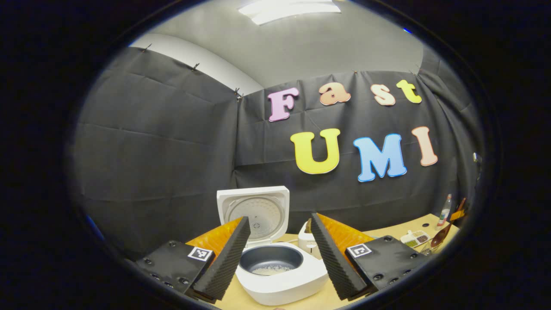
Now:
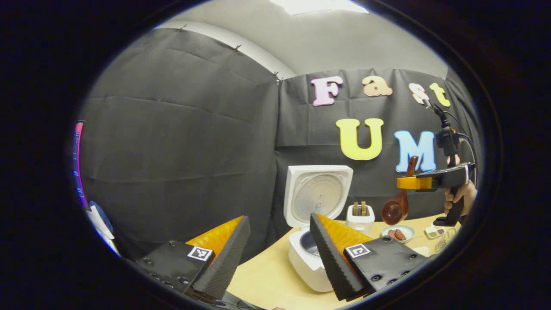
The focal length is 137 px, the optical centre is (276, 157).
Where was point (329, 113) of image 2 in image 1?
[285, 128]
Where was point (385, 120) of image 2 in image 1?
[342, 129]
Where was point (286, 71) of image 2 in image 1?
[250, 86]
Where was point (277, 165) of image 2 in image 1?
[237, 184]
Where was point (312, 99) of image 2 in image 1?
[268, 115]
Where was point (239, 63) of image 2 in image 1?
[196, 83]
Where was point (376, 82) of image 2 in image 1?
[334, 88]
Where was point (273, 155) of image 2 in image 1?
[232, 174]
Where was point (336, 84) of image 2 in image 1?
[292, 96]
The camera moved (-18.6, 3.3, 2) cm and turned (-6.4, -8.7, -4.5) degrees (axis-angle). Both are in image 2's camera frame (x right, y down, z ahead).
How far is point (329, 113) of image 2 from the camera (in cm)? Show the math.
Same point in image 1: (285, 128)
Lens distortion: too large to triangulate
Estimated depth ~ 102.2 cm
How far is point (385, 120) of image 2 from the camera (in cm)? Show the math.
Same point in image 1: (342, 129)
Lens distortion: too large to triangulate
Estimated depth ~ 74.1 cm
